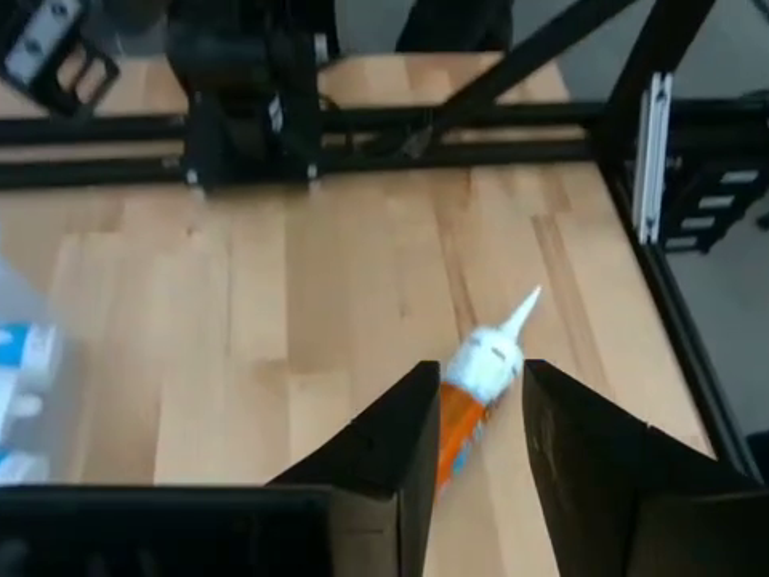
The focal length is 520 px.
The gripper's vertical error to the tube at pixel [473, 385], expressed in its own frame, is 0.137 meters down.
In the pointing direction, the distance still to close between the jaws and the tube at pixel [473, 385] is 0.238 meters.
